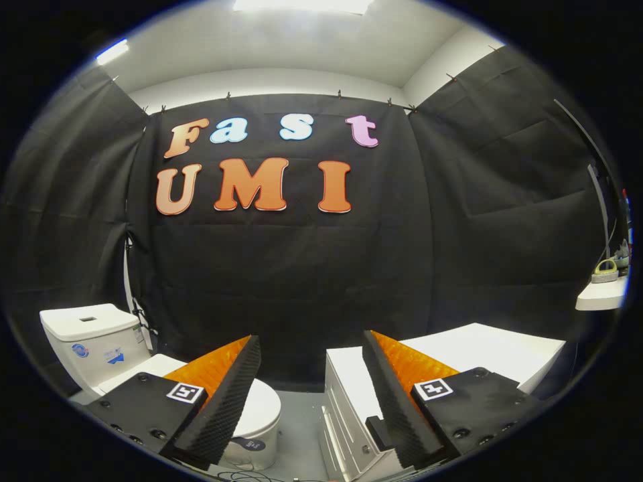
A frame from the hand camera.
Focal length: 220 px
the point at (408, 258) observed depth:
1095 millimetres
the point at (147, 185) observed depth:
1043 millimetres
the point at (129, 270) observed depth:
1036 millimetres
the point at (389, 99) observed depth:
1227 millimetres
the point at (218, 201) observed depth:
1053 millimetres
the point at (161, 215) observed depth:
1055 millimetres
